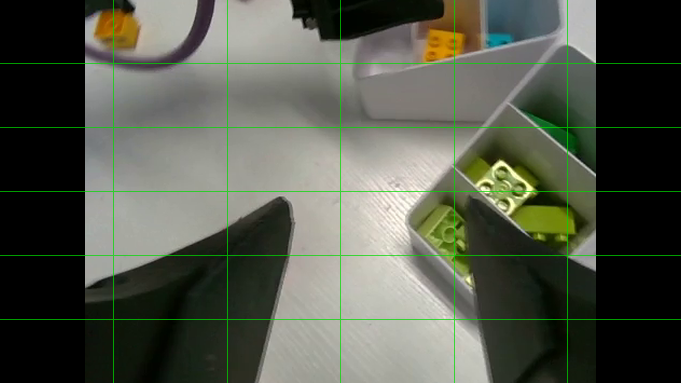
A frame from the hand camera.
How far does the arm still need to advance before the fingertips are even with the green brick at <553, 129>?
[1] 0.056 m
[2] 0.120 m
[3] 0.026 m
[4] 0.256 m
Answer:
[2] 0.120 m
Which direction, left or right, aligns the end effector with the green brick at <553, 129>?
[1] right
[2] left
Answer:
[1] right
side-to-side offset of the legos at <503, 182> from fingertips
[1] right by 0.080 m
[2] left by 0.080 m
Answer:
[1] right by 0.080 m
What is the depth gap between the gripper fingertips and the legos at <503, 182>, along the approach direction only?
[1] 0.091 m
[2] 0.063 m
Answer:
[1] 0.091 m
